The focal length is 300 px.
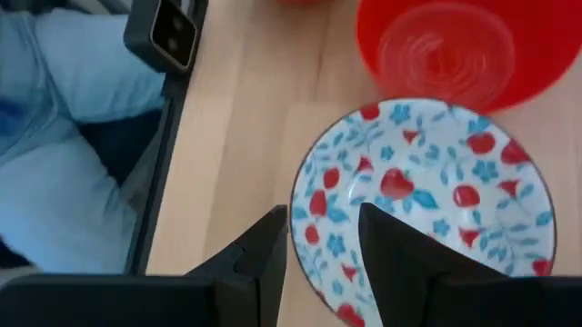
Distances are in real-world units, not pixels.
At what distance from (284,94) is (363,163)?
3.40 inches

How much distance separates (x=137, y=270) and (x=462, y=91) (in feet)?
0.877

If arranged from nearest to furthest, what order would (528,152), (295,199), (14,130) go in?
(295,199) → (528,152) → (14,130)

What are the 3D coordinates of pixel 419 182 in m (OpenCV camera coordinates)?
(0.079, 0.010, 0.182)

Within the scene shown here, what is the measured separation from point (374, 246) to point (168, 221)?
0.183 meters

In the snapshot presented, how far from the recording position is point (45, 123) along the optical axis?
531 mm

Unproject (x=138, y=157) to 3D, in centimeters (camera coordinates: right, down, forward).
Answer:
(-34.1, -1.7, 64.8)

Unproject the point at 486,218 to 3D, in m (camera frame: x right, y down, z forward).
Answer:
(0.104, 0.029, 0.156)

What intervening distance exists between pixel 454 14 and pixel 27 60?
2.139 feet

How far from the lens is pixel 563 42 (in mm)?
158

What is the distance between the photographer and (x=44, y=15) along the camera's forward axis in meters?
0.570

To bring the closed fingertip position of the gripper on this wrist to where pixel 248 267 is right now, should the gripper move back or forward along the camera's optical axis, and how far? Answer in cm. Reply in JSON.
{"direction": "back", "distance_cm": 4.8}

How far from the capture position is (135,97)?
1.930ft

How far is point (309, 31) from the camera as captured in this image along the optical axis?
0.235m

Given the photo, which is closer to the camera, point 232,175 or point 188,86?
point 232,175

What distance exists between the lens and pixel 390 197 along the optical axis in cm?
18.5

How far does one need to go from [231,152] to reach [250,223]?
0.187 ft

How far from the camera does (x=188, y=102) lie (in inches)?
9.69

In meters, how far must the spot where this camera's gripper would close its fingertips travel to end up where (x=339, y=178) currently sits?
0.072

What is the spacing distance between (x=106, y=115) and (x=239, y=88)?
1.645 ft

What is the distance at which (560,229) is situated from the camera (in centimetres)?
16.8

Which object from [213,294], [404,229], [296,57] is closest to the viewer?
[213,294]

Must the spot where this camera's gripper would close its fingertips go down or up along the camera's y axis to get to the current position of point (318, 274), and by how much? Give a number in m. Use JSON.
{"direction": "down", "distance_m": 0.037}

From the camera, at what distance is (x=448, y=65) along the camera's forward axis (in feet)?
0.662

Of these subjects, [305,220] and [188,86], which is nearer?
[305,220]

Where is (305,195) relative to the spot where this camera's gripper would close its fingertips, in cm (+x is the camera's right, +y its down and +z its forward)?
(-0.4, -0.2, 4.8)

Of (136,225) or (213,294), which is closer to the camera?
(213,294)
